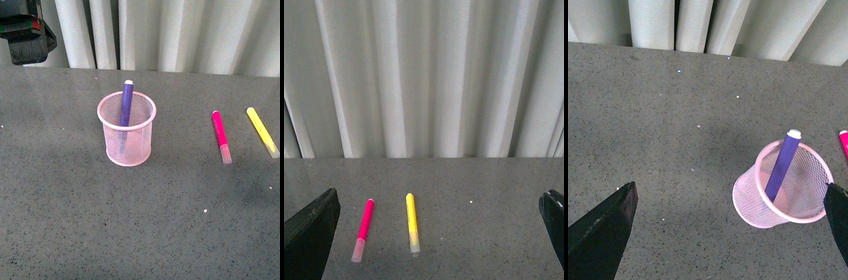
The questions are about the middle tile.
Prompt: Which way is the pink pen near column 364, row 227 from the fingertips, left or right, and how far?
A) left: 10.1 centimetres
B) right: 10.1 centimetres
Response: A

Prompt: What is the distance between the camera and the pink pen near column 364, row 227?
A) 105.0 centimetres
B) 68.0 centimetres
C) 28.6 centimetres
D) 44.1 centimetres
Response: D

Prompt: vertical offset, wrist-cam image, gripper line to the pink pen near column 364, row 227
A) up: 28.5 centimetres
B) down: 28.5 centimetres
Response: B

